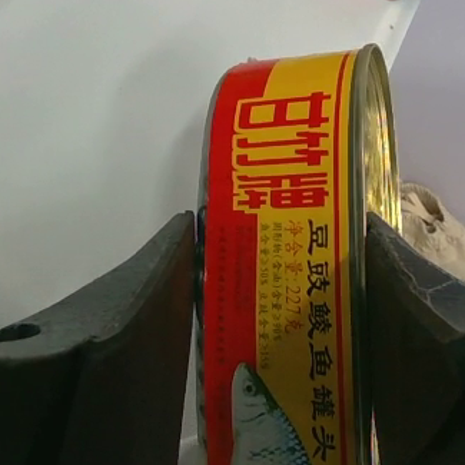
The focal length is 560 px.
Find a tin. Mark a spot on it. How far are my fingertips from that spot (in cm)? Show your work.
Where the fingertips would meet: pixel (277, 229), depth ≈ 14.9 cm
Tin: pixel (299, 160), depth ≈ 12.5 cm
Ahead = object depth - fingertip depth = 12.5 - 14.9 = -2.4 cm
Right of the fingertips ≈ 0.5 cm
Down from the fingertips ≈ -1.8 cm
Distance = sqrt(ahead^2 + right^2 + down^2) = sqrt((-2.4)^2 + 0.5^2 + (-1.8)^2) = 3.0 cm
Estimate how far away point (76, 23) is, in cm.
18.5
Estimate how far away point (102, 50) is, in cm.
19.0
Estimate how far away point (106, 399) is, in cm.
6.9
